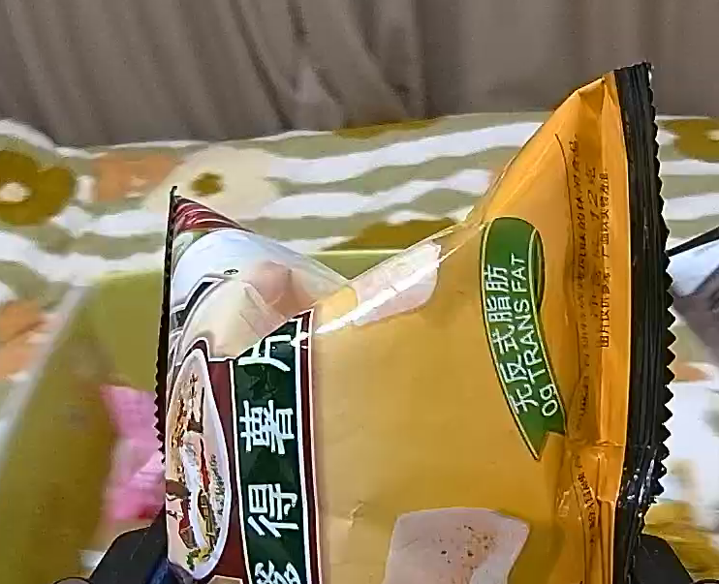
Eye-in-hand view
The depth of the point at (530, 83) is 52.4 in.
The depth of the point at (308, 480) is 3.0 in.
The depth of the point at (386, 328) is 3.0 in.
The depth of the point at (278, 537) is 3.0 in.
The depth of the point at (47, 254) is 40.7 in.
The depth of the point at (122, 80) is 55.9 in.
